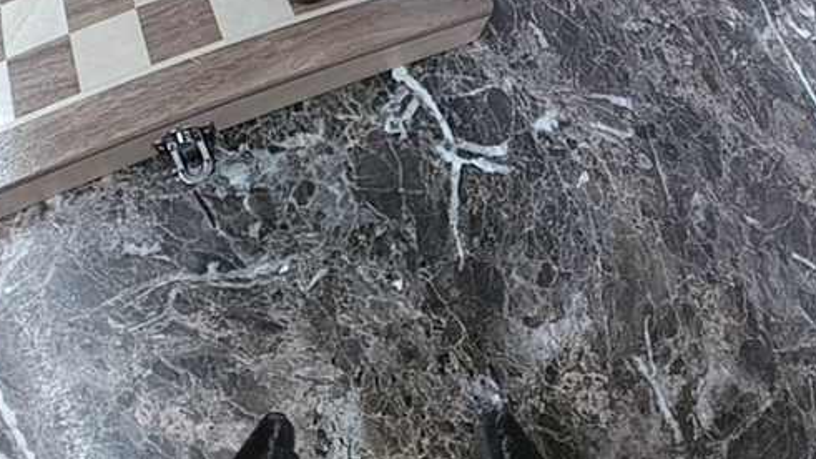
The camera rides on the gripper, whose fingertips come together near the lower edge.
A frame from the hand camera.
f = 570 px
(1) Is the metal latch seen at <188, 148> on the left or right of the gripper as seen in the photo? Answer in a sentence.
Solution: Relative to the gripper, the metal latch seen at <188, 148> is on the left.
